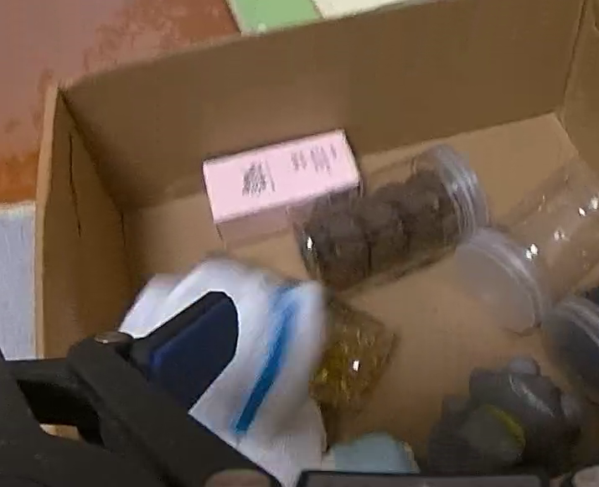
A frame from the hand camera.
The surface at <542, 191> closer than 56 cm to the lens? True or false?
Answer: True.
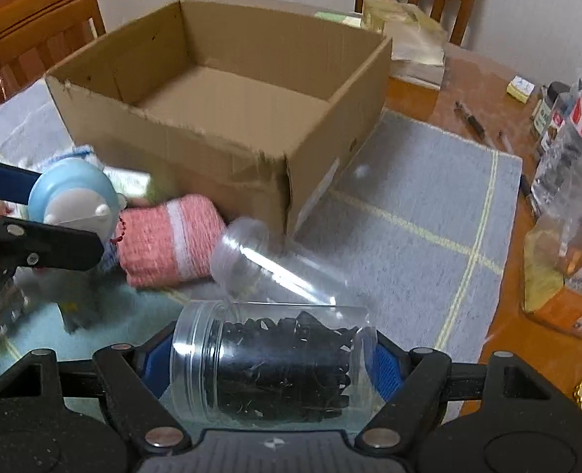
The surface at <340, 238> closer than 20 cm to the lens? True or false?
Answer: False.
